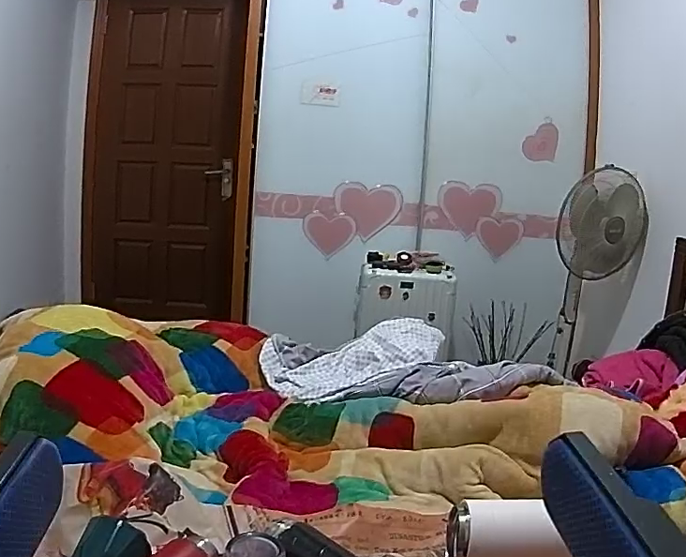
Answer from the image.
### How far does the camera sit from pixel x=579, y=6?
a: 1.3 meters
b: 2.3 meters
b

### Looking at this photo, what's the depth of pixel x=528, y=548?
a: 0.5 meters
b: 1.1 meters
a

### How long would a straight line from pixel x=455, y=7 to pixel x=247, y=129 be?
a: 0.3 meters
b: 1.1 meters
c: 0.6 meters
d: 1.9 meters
b

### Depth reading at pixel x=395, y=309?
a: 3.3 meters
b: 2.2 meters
b

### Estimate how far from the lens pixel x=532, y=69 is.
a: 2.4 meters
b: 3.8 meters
a

